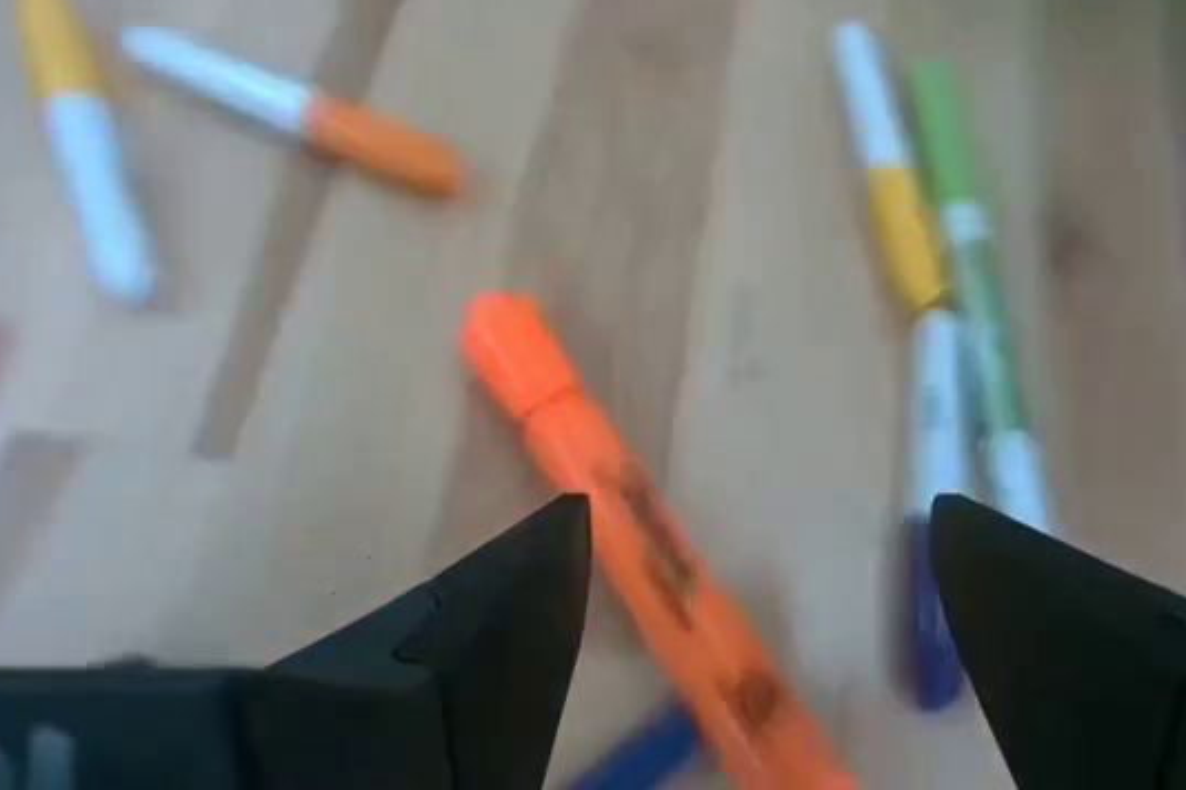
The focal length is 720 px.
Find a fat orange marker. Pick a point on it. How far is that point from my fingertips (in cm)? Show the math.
Where the fingertips would meet: pixel (762, 516), depth ≈ 10.9 cm
Fat orange marker: pixel (627, 524), depth ≈ 13.8 cm
Ahead = object depth - fingertip depth = 13.8 - 10.9 = 2.9 cm
Right of the fingertips ≈ -2.3 cm
Down from the fingertips ≈ 0.7 cm
Distance = √(ahead² + right² + down²) = √(2.9² + (-2.3)² + 0.7²) = 3.8 cm
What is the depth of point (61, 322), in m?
0.155
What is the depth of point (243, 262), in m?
0.164
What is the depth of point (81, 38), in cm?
16.9
